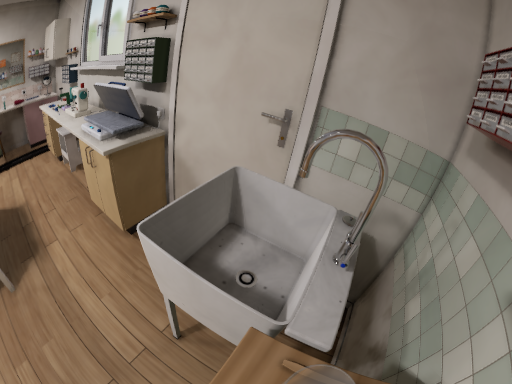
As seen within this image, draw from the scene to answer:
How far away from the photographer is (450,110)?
25.80 inches

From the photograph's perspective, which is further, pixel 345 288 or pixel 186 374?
pixel 186 374

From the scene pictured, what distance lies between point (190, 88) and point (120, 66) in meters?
0.794

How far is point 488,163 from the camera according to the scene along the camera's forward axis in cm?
43.4

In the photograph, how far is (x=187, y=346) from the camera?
0.993m

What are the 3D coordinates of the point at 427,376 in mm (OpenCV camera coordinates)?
(443, 477, 308)

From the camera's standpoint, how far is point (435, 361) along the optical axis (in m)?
0.321

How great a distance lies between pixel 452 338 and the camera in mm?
316

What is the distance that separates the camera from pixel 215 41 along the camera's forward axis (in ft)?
3.369

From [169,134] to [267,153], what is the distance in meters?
0.766

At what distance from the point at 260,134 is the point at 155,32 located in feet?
3.667

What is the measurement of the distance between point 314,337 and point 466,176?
2.546 feet

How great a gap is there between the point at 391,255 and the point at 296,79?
106.1cm

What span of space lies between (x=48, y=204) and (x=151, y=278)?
149.1 centimetres

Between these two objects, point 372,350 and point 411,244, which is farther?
point 411,244

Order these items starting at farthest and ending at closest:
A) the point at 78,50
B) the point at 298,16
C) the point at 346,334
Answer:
1. the point at 78,50
2. the point at 346,334
3. the point at 298,16

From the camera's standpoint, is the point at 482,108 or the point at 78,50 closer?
the point at 482,108

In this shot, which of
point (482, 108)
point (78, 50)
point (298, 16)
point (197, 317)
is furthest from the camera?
point (78, 50)

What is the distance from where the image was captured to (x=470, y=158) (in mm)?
562

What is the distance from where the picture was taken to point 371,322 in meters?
0.884

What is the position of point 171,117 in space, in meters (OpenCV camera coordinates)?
(-0.579, -0.510, 1.397)

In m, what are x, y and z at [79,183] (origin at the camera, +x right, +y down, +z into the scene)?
(-1.973, -0.095, 1.950)

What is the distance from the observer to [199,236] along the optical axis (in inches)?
35.89
